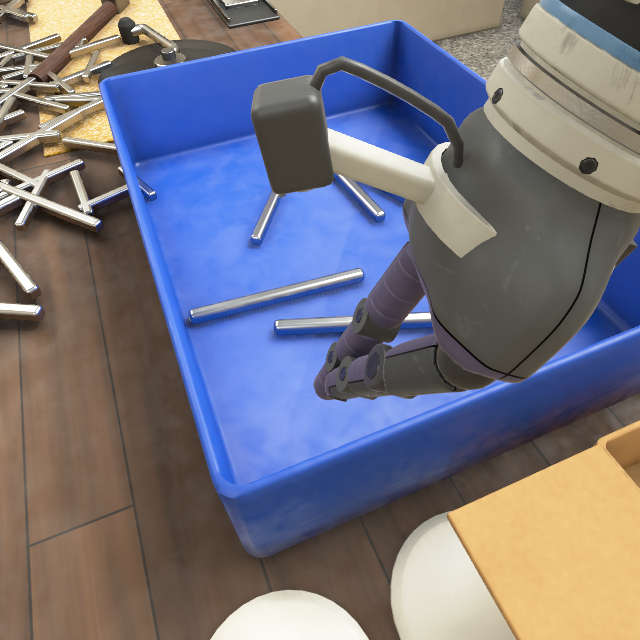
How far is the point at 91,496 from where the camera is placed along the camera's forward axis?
46.1 centimetres

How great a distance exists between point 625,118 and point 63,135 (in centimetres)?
92.6

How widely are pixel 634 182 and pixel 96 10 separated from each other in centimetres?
134.4

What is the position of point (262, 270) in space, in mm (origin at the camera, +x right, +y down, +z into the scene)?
(-70, -61, 626)

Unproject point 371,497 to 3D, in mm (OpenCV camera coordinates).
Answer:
(42, 144, 413)

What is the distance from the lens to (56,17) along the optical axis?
3.895ft

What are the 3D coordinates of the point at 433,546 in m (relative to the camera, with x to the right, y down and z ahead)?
(0.093, 0.186, 0.418)

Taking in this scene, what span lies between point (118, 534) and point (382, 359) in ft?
1.159

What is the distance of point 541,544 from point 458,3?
2.966 m

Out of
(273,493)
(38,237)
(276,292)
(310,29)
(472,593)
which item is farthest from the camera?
(310,29)

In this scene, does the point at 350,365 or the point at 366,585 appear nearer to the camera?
the point at 350,365

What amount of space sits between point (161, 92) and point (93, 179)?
0.171 m

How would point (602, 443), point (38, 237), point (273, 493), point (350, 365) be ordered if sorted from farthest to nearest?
point (38, 237), point (602, 443), point (273, 493), point (350, 365)

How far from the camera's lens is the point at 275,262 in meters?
0.634

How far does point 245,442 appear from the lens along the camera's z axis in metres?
0.480

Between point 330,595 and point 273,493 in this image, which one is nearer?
point 273,493

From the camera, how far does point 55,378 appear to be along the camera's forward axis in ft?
1.787

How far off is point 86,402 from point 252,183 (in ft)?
1.258

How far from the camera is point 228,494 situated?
318 millimetres

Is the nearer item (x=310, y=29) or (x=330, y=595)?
(x=330, y=595)

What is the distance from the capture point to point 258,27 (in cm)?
112.8

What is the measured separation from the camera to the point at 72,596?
409 millimetres

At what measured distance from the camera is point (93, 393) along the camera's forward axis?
53.1 centimetres
